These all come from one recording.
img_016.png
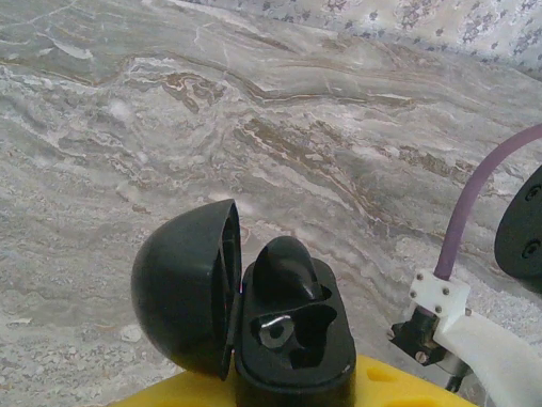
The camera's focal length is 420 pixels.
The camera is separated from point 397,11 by 53.9 centimetres.
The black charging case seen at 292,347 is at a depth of 7.3 centimetres.
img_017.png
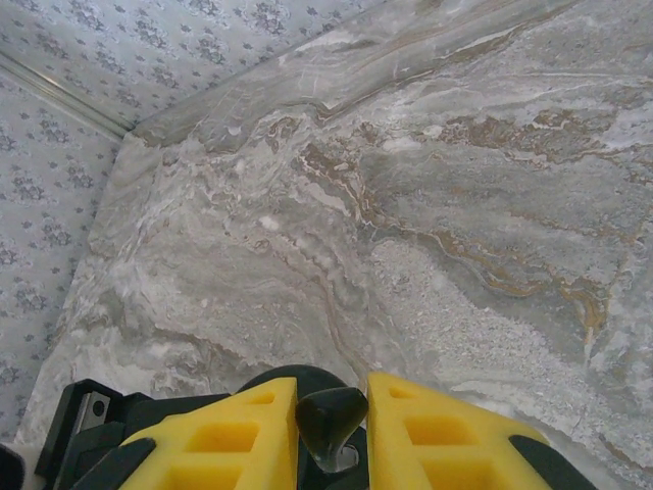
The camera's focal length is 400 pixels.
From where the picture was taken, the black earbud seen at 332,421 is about 8.5 centimetres away.
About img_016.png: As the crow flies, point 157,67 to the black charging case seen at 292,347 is 33.2 centimetres.
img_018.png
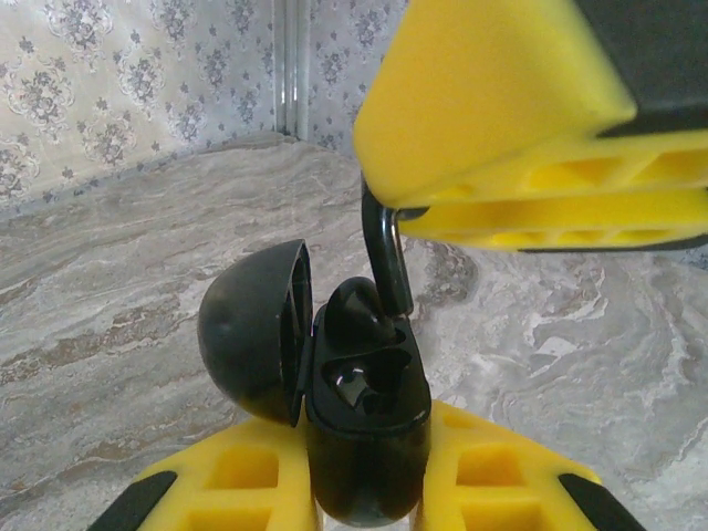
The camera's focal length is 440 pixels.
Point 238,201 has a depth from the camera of 49.3 centimetres.
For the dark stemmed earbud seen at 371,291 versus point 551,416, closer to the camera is the dark stemmed earbud seen at 371,291.
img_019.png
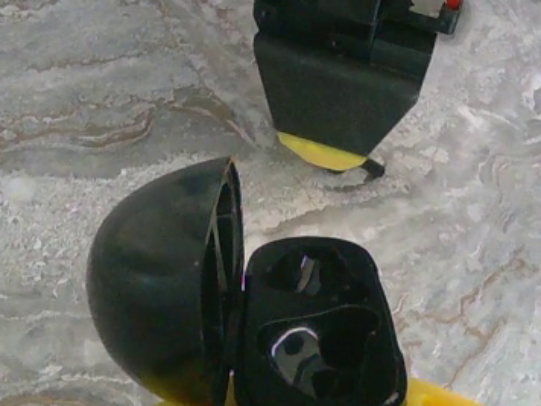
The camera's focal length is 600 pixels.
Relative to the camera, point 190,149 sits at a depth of 26.6 centimetres.
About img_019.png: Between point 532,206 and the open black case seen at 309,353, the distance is 26.3 centimetres.
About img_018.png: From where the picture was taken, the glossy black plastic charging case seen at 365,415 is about 6.6 centimetres away.
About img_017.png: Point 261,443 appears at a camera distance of 6.3 centimetres.
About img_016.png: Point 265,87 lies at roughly 39.5 centimetres from the camera.
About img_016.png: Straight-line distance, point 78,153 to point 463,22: 54.1 centimetres.
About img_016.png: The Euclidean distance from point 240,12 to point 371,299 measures 33.3 centimetres.
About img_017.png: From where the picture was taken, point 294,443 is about 8.3 centimetres away.
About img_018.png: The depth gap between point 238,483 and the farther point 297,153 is 55.5 centimetres.
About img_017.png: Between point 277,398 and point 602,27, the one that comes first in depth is point 277,398.
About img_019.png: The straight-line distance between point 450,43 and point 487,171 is 11.2 centimetres.
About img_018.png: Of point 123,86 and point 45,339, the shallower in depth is point 45,339.
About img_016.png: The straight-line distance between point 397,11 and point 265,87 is 25.9 centimetres.
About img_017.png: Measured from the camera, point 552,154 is 27.6 centimetres away.
